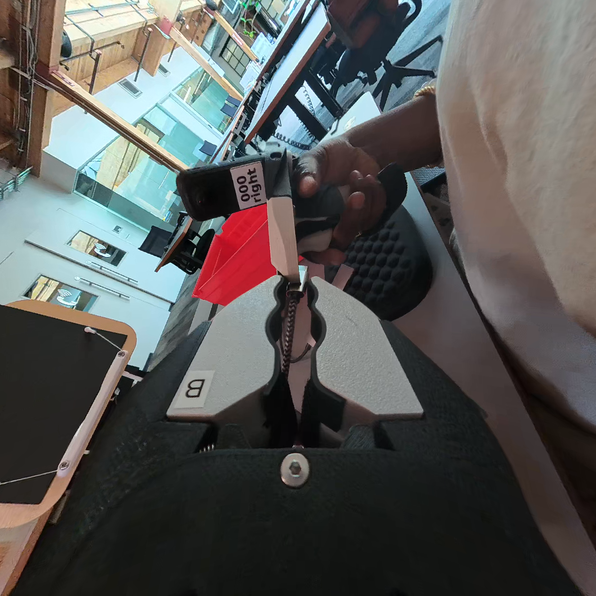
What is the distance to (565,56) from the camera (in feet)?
0.265

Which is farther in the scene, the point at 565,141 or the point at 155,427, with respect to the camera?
the point at 565,141

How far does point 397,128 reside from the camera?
228 mm

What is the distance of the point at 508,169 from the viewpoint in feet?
0.423

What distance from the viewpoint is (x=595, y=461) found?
146 millimetres

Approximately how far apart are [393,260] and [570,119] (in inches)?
7.32

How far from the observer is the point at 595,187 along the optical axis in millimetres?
77

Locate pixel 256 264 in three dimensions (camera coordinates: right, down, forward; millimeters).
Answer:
(-76, -62, 457)

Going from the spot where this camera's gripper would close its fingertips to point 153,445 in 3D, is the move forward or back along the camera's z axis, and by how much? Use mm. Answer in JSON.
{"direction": "back", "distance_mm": 86}

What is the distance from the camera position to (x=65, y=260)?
4.235 m

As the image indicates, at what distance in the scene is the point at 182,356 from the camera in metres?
0.080

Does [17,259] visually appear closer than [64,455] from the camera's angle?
No

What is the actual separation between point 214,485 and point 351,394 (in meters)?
0.038

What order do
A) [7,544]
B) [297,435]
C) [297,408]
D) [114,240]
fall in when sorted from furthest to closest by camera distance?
1. [114,240]
2. [7,544]
3. [297,408]
4. [297,435]

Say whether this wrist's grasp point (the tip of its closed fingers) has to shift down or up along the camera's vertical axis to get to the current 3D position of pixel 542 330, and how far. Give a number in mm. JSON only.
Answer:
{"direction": "down", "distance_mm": 30}

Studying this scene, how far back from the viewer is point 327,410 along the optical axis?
7.1cm

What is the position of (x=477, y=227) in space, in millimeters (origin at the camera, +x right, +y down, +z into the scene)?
(130, -51, 180)

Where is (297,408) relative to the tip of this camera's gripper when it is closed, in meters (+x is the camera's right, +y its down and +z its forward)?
(0.000, 0.143, 0.156)

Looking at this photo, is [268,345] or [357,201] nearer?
[268,345]

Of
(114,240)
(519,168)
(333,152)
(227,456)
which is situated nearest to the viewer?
(227,456)

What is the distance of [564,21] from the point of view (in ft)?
0.263

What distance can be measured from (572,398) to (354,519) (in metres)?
0.178

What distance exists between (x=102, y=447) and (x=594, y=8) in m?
0.177

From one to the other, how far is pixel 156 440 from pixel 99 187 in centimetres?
641.8

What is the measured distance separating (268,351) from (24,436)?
574 millimetres

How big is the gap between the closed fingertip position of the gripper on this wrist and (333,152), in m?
0.129

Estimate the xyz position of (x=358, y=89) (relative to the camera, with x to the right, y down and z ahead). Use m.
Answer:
(0.632, -2.189, 2.630)
